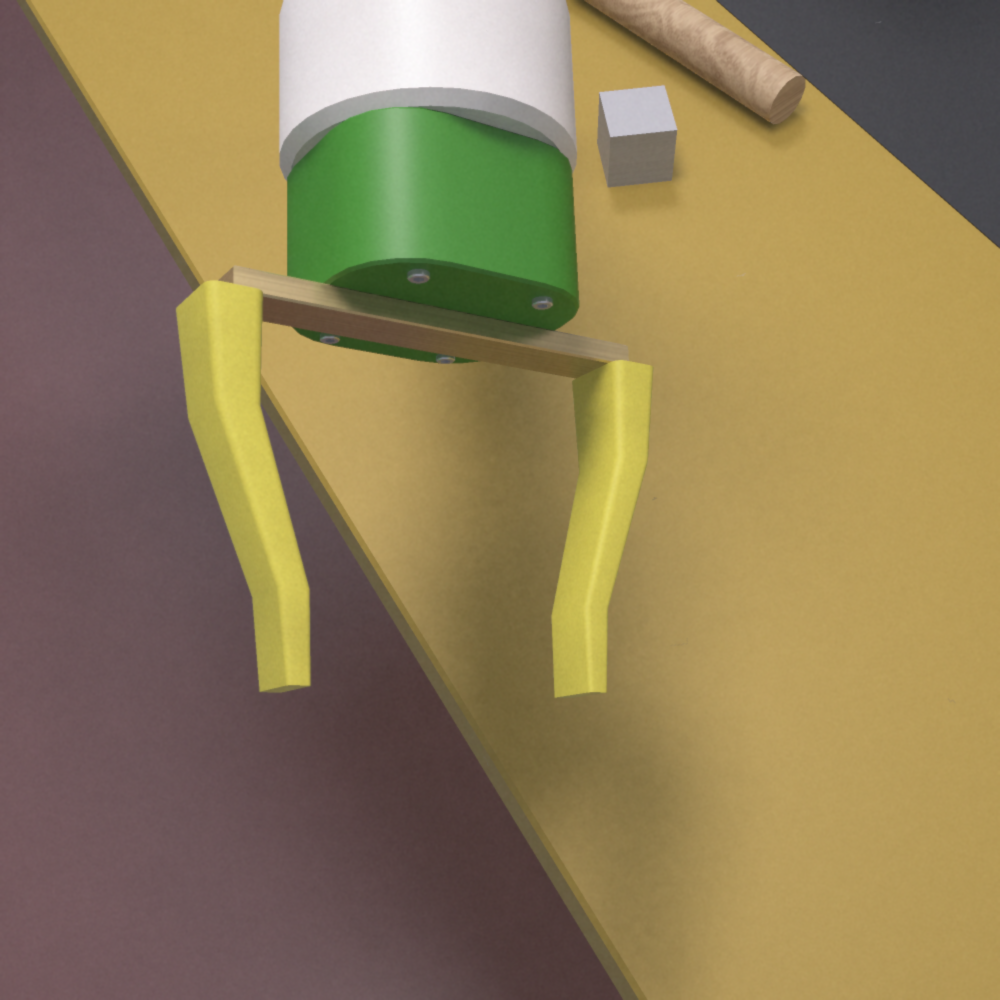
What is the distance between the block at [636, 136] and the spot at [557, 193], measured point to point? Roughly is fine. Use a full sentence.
The direct distance between the block at [636, 136] and the spot at [557, 193] works out to 288 millimetres.
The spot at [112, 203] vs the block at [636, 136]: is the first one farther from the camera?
yep
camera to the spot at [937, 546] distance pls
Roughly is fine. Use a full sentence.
The spot at [937, 546] has a depth from the camera of 502 millimetres.
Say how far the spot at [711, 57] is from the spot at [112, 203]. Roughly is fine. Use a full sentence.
The distance of the spot at [711, 57] from the spot at [112, 203] is about 1337 millimetres.
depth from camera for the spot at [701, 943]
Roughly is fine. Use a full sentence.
Along the camera's viewing axis, the spot at [701, 943] is 424 millimetres out.
